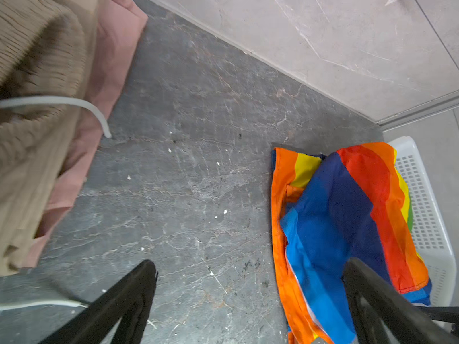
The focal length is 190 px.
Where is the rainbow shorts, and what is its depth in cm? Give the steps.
Position in the image: (333, 214)
Edges: (272, 247), (413, 240)
Size in the image = sqrt((413 - 272)**2 + (247 - 240)**2) = 141 px
Real size ~ 23.7 cm
Distance from the camera = focal length * real size / size in the image = 190 * 23.7 / 141 = 31.9 cm
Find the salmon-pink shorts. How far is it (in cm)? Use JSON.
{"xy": [115, 44], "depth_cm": 22.8}
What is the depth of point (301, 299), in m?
0.317
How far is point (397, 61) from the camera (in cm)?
45.0
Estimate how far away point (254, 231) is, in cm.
31.0
